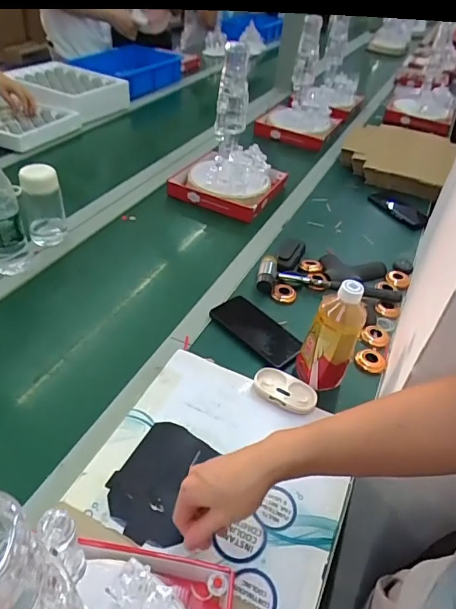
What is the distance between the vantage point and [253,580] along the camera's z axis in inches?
19.43

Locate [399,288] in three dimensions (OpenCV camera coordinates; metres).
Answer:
(0.345, -0.032, 0.920)

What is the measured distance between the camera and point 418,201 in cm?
120.9

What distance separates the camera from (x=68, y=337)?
3.260 feet

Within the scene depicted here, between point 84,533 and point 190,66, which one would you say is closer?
point 84,533

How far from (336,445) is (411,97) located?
1.769 metres

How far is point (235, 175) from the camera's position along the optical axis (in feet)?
3.509

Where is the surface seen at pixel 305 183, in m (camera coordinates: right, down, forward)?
(0.208, -0.323, 1.223)

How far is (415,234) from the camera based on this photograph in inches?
42.09

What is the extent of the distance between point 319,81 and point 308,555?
1.656 metres

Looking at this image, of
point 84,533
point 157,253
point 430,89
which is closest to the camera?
point 84,533

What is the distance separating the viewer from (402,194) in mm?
1225

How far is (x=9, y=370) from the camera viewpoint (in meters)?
0.836

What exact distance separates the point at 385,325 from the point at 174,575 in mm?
545

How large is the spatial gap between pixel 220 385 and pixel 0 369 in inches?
16.19

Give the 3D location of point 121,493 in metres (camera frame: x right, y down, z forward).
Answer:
(-0.129, 0.228, 0.552)

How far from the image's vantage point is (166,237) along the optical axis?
1.172 metres

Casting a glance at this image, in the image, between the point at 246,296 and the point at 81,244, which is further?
the point at 81,244

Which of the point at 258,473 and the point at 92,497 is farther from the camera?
the point at 92,497

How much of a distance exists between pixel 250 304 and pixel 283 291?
0.246ft

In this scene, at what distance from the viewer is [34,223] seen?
90.6cm

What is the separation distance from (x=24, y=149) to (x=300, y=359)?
99.4 centimetres

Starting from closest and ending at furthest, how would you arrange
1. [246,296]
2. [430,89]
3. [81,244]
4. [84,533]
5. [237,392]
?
[84,533], [237,392], [246,296], [81,244], [430,89]
